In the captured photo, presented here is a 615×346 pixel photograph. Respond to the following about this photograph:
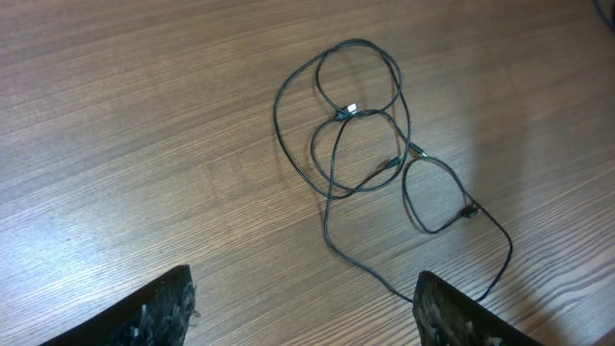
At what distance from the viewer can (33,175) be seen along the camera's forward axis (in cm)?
32.3

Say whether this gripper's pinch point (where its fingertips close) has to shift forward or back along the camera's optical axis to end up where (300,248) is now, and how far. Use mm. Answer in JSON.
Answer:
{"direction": "forward", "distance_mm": 276}

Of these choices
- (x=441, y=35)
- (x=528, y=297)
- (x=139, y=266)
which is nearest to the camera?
(x=139, y=266)

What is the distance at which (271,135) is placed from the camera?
15.25 inches

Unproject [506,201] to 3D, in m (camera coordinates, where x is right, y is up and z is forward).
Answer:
(0.289, -0.040, 0.449)

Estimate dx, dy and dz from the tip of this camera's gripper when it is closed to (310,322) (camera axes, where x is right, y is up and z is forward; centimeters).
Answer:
(0.4, -13.8, 26.4)

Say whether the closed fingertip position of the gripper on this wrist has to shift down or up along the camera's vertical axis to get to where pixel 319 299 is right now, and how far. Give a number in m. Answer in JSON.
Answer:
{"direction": "down", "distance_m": 0.114}

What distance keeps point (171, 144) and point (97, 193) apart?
92 millimetres

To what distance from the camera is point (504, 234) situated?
438 millimetres

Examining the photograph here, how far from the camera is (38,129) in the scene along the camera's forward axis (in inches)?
13.03

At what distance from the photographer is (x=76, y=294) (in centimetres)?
31.3

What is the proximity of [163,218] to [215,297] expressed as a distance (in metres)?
0.104

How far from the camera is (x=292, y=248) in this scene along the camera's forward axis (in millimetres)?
369

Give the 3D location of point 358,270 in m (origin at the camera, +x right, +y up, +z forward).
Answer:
(0.063, -0.119, 0.383)

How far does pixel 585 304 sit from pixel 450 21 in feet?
1.530

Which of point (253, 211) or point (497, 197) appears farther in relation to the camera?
point (497, 197)

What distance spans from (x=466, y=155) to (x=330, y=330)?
30.3 centimetres

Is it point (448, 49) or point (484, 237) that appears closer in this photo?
point (484, 237)

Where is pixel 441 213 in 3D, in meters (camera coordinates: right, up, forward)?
(0.181, -0.054, 0.422)

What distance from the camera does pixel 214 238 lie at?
35.2 cm

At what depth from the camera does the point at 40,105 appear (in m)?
0.335

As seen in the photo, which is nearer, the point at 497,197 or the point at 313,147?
the point at 313,147

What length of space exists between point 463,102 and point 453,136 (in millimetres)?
60

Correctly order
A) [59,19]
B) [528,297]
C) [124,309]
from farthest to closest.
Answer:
[528,297]
[59,19]
[124,309]

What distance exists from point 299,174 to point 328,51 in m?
0.176

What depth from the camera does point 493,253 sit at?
429mm

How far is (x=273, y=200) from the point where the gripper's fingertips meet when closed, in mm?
282
